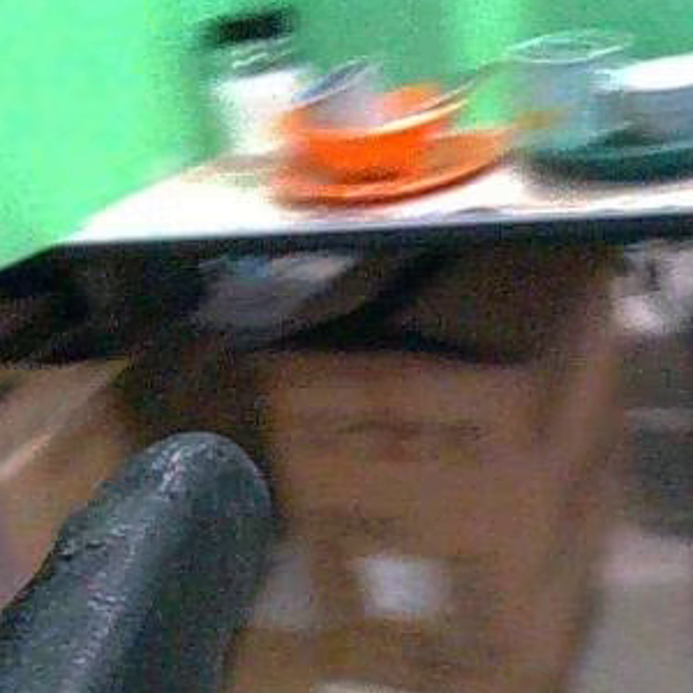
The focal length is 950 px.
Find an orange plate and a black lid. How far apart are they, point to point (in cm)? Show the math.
Orange plate: pixel (460, 153), depth: about 88.1 cm
Black lid: pixel (266, 24), depth: about 96.5 cm
Offset in the image plane: about 24.8 cm
Depth offset = 96.5 - 88.1 = 8.4 cm
Straight-line distance = sqrt(offset in the image plane^2 + depth offset^2) = sqrt(24.8^2 + 8.4^2) = 26.2 cm
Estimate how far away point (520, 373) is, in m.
0.903
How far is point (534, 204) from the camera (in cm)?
74.6
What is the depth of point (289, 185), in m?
0.857
